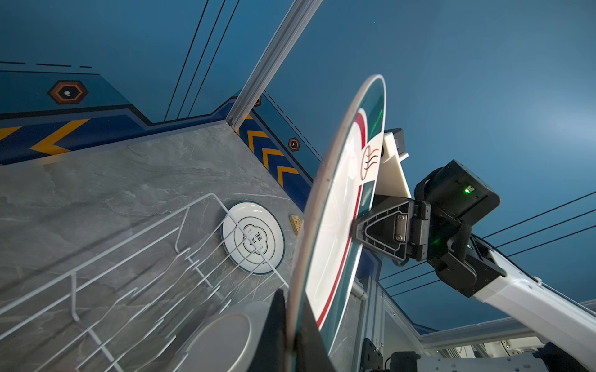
Is the surface at (91, 117) nearer to the camera than the surface at (256, 238), or the other way round?
The surface at (91, 117) is closer.
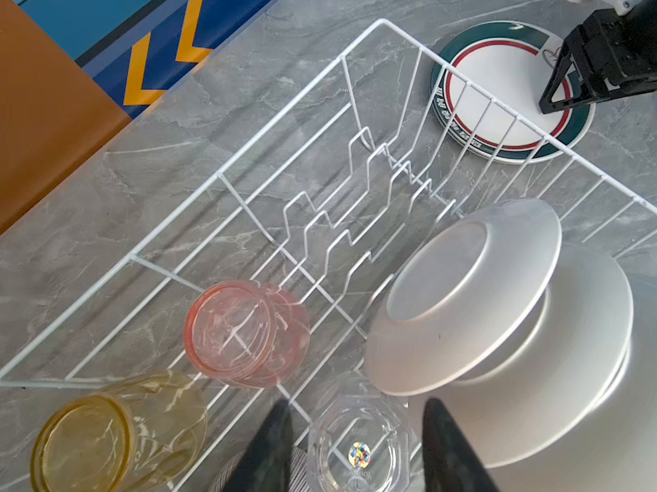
Is the surface at (157, 138) nearer to the camera than the surface at (586, 369), or the other way round?
The surface at (586, 369) is closer.
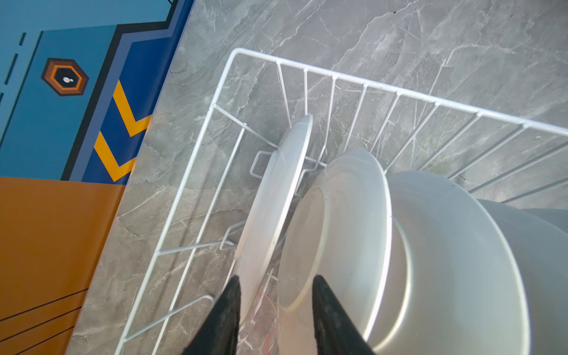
Is the surface at (499, 155) nearer to the camera than the surface at (359, 80), or the other way round?
The surface at (359, 80) is closer.
